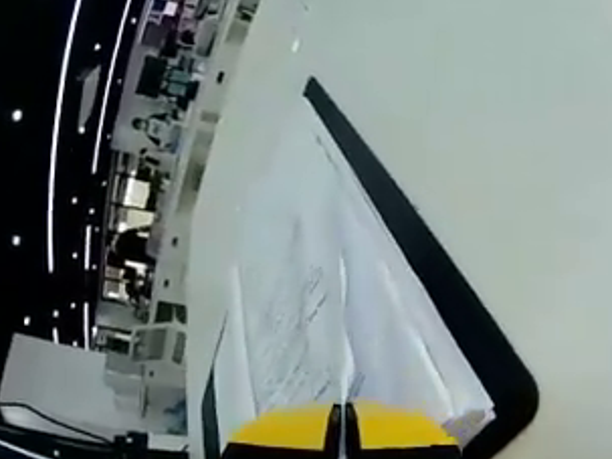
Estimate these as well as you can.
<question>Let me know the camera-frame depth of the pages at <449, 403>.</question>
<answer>118 mm.</answer>
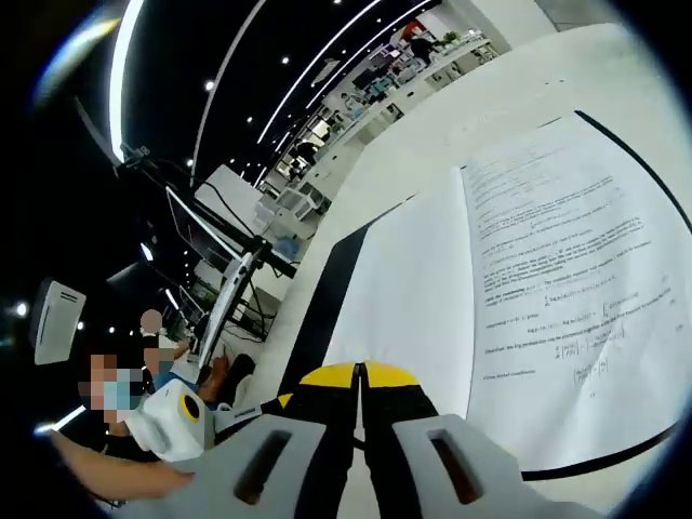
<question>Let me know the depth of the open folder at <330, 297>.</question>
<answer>346 mm.</answer>
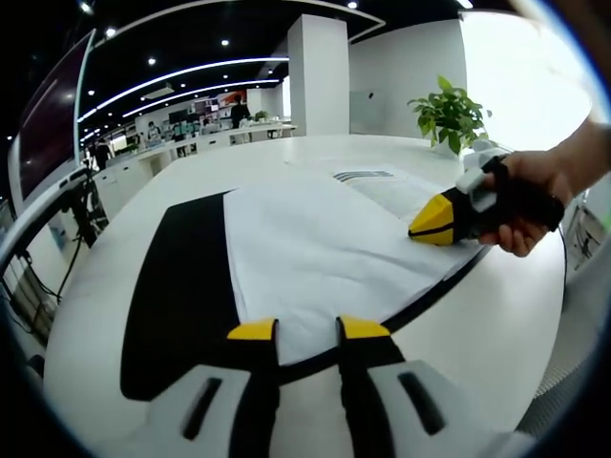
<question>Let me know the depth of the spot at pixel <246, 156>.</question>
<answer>600 mm.</answer>
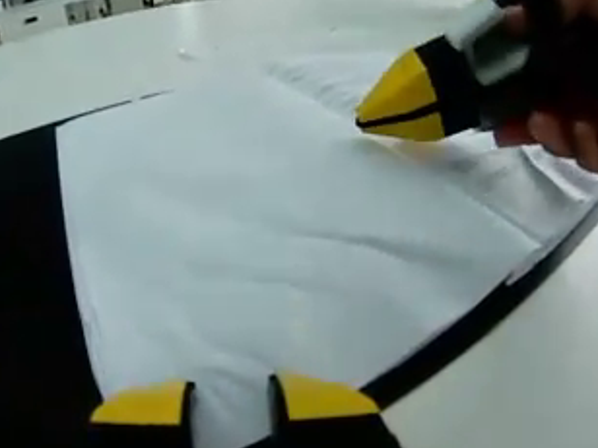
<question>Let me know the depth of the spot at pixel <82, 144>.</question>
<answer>261 mm.</answer>
